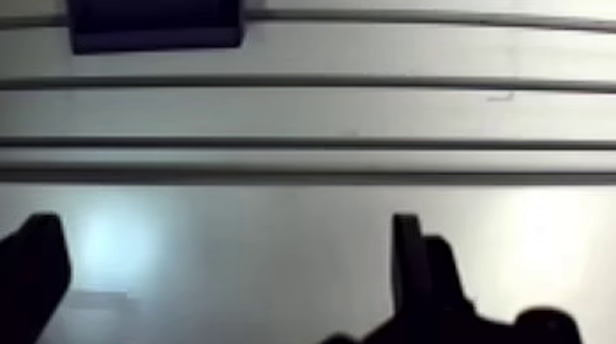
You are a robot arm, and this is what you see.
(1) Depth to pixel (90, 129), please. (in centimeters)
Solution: about 52.0 centimeters
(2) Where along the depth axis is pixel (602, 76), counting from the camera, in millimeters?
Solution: about 498 millimeters
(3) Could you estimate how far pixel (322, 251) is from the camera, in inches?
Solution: about 21.7 inches
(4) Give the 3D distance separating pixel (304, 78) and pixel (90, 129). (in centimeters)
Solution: about 17.5 centimeters
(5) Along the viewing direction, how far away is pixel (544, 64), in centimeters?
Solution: about 49.6 centimeters
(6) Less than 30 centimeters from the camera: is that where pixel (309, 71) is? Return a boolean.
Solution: false
